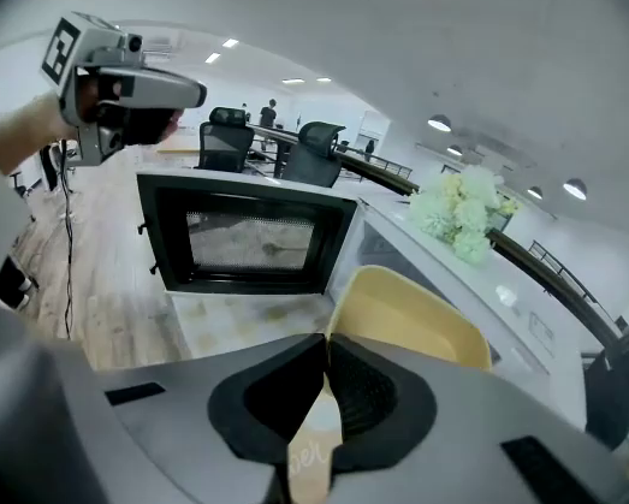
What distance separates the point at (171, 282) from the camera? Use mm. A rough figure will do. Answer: Approximately 318 mm.
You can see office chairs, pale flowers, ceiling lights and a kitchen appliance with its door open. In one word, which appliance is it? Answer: Microwave
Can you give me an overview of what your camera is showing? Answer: I'm looking past my dark gripper jaws at a white microwave with its door hanging open and a yellow tray-like container beside it. Pale flowers sit on top of the microwave, and a hand at the left holds another gripper device. Behind it all is a bright office with wood-look flooring, black mesh chairs and a few people.
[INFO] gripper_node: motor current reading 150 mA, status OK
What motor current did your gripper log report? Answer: The log reported a motor current of 150 mA.
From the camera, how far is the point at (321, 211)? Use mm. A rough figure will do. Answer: Approximately 317 mm.
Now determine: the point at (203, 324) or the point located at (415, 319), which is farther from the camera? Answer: The point at (203, 324).
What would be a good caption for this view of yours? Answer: A gripper reaches toward an open microwave and a yellow container in a bright office.
